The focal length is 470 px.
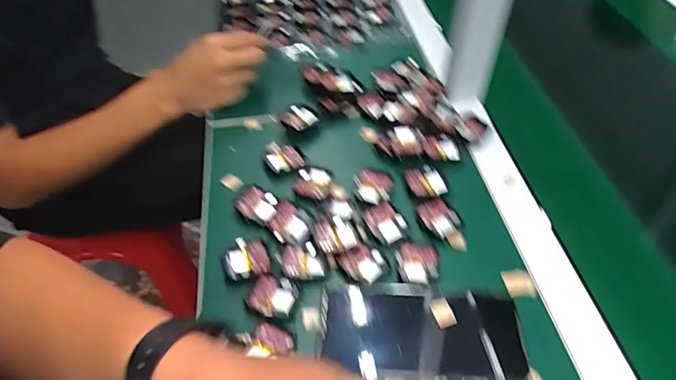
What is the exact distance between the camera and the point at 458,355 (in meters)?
0.365

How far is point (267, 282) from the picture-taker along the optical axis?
16.48 inches

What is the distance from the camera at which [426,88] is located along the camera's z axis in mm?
601

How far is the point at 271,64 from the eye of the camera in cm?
61.4

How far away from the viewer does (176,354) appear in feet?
0.909

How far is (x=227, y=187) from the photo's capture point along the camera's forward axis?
0.507 meters

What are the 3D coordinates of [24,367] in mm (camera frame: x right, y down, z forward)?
(-219, 124, 327)

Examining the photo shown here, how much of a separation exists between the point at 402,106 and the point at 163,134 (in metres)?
0.309

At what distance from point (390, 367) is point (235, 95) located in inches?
15.13

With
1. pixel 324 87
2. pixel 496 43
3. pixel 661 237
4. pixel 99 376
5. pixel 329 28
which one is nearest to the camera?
pixel 99 376

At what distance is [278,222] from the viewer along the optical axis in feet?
1.493

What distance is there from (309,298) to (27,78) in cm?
49.3

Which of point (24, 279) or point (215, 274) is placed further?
point (215, 274)

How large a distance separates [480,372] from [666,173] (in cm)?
67.2

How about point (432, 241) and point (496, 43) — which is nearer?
point (432, 241)

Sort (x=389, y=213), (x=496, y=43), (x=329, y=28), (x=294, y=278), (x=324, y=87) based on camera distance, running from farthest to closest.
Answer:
(x=329, y=28) > (x=324, y=87) > (x=496, y=43) > (x=389, y=213) > (x=294, y=278)

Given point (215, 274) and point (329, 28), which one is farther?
point (329, 28)

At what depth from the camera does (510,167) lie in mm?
506

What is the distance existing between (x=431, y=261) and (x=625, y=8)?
91.1 cm

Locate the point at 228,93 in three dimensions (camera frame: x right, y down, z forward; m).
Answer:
(-0.138, -0.121, 0.589)

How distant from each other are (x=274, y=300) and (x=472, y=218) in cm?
21.0

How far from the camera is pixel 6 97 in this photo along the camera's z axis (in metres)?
0.595

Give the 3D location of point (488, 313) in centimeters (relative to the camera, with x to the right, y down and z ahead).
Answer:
(12.5, 10.2, 38.8)
